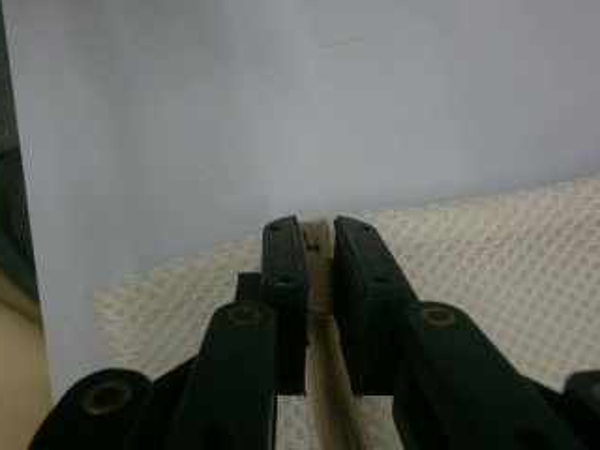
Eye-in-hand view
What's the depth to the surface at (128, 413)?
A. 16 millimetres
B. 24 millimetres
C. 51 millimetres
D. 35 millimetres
C.
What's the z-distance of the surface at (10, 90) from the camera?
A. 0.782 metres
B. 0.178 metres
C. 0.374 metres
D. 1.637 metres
A.
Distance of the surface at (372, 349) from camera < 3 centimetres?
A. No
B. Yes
A.
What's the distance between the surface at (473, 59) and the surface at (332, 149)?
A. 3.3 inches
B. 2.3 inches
B.
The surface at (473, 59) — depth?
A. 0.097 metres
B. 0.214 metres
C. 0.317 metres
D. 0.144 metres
D.
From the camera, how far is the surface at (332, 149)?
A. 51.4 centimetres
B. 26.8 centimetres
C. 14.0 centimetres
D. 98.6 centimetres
C.
